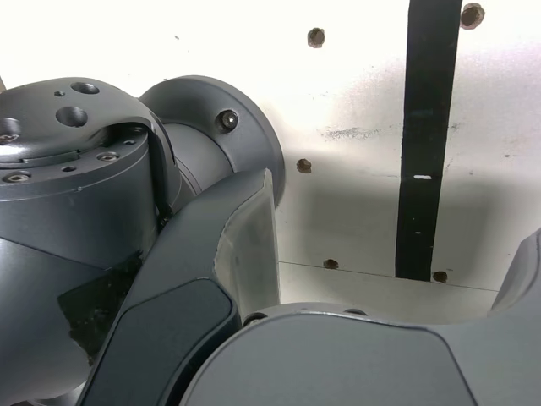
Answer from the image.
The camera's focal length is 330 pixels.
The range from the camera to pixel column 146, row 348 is 2.4in.
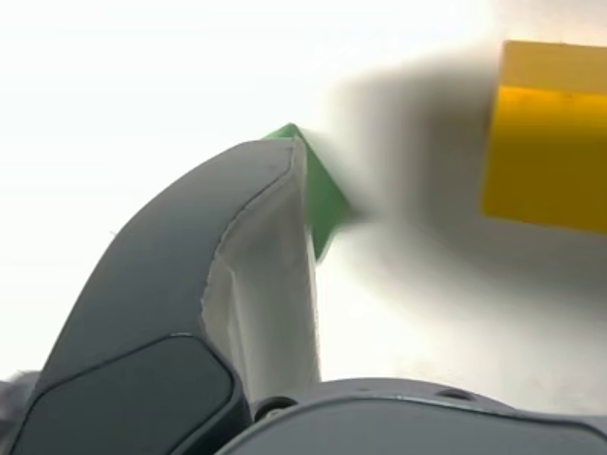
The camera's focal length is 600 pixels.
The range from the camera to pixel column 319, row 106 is 8.3in.
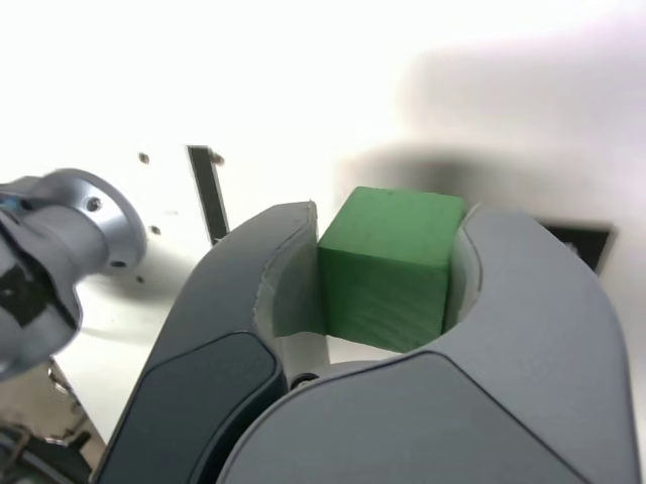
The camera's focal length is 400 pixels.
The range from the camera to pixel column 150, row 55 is 10.1in.
